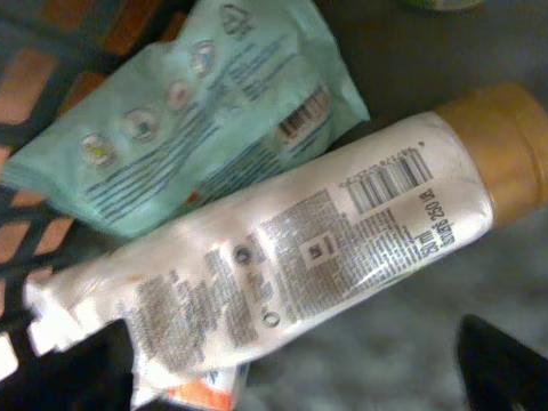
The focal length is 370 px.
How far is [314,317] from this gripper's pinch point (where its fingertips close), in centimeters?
3.0

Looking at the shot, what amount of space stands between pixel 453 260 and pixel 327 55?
0.335 feet

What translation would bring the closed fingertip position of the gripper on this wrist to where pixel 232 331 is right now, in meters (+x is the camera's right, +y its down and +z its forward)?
(-0.019, 0.009, 0.033)

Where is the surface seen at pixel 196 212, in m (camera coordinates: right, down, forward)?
(-0.029, 0.003, 0.144)

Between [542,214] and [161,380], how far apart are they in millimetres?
163

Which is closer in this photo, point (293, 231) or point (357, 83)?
point (293, 231)

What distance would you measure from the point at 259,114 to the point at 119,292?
85 millimetres

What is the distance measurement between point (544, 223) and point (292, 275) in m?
0.11

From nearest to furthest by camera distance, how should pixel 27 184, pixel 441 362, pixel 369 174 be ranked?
1. pixel 369 174
2. pixel 27 184
3. pixel 441 362

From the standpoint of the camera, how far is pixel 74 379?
0.07 metres

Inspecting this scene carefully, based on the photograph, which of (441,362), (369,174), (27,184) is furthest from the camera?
(441,362)

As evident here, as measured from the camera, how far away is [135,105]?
143 millimetres

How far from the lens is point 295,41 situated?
139 millimetres

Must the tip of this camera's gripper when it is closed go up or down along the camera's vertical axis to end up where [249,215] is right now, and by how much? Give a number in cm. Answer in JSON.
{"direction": "up", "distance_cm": 3.1}

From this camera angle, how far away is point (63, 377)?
6.9cm

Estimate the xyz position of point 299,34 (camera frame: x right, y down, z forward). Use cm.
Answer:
(1.0, -6.5, 14.0)

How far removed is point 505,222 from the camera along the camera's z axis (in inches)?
4.84

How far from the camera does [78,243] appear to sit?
0.652ft

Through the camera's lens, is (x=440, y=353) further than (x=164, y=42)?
Yes

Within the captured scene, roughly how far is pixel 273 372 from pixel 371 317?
0.192 feet

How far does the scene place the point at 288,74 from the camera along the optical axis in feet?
0.47

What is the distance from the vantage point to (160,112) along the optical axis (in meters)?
0.14

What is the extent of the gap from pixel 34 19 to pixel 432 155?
0.419 feet

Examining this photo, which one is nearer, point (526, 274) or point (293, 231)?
point (293, 231)

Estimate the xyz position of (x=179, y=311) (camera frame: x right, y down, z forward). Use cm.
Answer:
(-3.3, 3.7, 13.3)

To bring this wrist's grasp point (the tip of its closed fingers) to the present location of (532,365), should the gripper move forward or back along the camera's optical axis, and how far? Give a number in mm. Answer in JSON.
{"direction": "back", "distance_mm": 28}

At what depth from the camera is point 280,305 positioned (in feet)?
0.41
